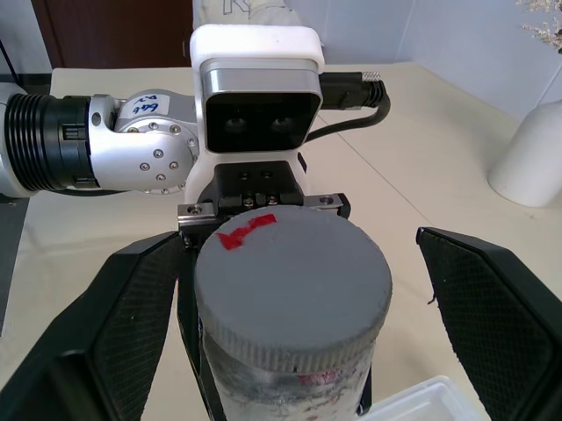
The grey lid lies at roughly 7.0 centimetres from the camera.
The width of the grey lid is 4.2 centimetres.
